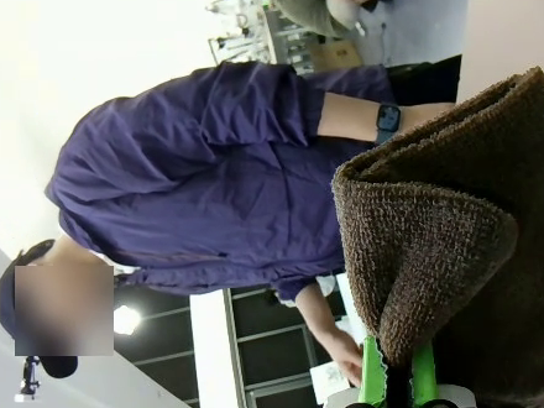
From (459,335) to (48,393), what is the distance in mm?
2698

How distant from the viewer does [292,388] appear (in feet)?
19.284

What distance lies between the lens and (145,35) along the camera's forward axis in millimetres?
3163

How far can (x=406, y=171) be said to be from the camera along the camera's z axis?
0.106 metres

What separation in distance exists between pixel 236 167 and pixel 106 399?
2783 mm

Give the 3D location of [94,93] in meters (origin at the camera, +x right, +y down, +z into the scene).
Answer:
(-1.444, -0.904, 3.412)

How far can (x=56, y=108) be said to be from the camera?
343.3 cm

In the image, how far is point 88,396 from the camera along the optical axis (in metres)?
2.601

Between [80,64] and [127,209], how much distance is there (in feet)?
9.972

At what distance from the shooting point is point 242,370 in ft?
20.029

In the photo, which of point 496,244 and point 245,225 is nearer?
point 496,244

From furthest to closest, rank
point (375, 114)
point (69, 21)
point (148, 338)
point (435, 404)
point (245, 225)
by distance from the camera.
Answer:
point (148, 338), point (69, 21), point (245, 225), point (375, 114), point (435, 404)

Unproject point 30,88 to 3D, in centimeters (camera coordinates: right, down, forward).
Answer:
(-197.9, -95.8, 325.5)

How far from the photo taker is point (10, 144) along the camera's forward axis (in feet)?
11.653

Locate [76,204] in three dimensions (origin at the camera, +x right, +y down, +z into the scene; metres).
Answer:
(-0.329, -0.002, 0.711)

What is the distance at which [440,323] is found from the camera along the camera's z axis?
108 mm

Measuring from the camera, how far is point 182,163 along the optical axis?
2.172 ft

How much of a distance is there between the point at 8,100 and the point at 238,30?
1991 mm

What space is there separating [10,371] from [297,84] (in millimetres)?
2213

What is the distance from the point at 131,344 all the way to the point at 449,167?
6450mm

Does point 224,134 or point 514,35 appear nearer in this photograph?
point 514,35

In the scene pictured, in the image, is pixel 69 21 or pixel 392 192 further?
pixel 69 21

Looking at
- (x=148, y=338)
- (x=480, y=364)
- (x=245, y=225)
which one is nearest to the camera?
(x=480, y=364)
